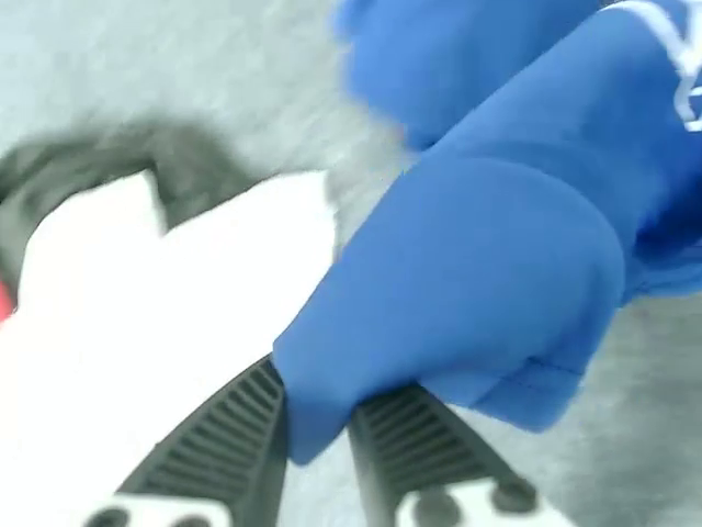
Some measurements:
Where along the depth axis is the spot at (336, 366), counting from the camera?
108 mm
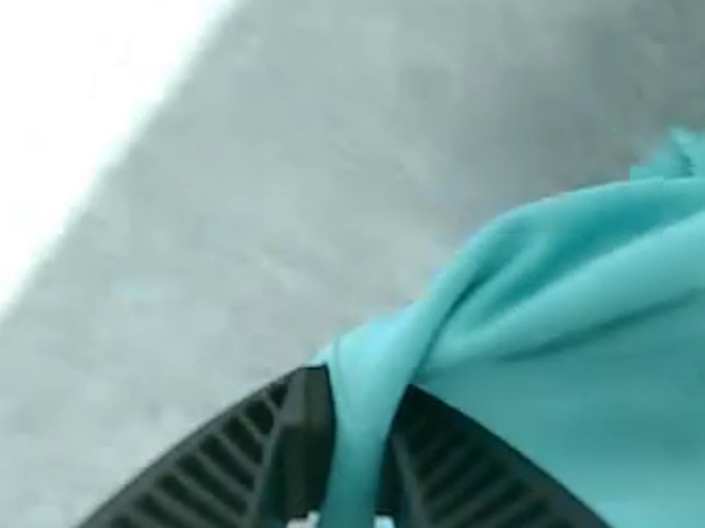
Where along the depth axis is the spot at (176, 366), counting from the camera?
373 mm
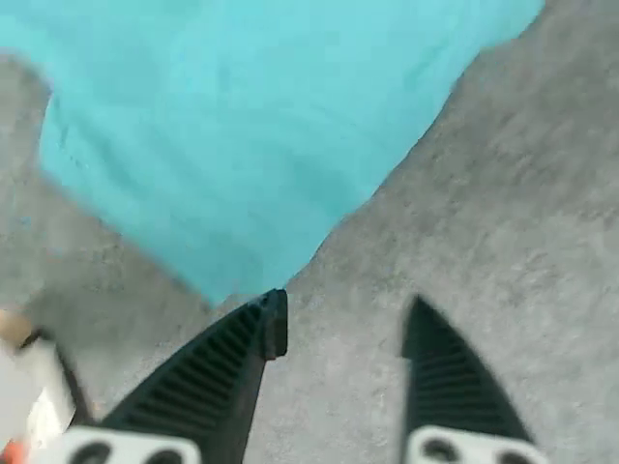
Where along the depth axis is the spot at (421, 275), counting from the camera?
242 mm
